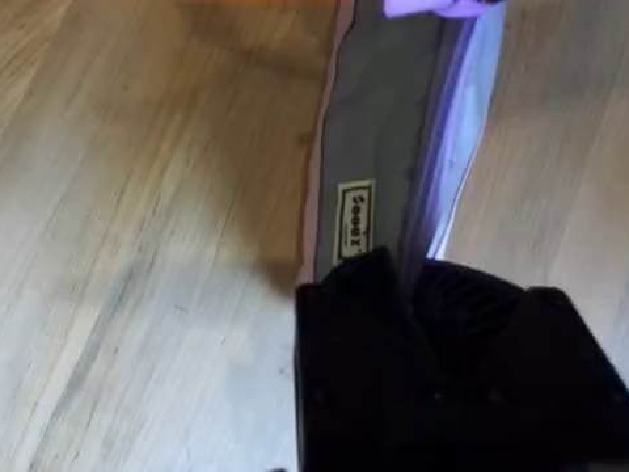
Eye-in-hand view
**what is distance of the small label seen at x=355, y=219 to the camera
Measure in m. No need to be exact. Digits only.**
0.21

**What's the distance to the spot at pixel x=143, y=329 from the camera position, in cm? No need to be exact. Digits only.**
25

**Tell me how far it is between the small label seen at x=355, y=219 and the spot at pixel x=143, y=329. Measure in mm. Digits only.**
132

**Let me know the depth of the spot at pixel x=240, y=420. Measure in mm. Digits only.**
255

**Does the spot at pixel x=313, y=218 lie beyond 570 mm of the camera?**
no

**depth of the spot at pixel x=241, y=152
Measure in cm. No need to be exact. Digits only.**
27

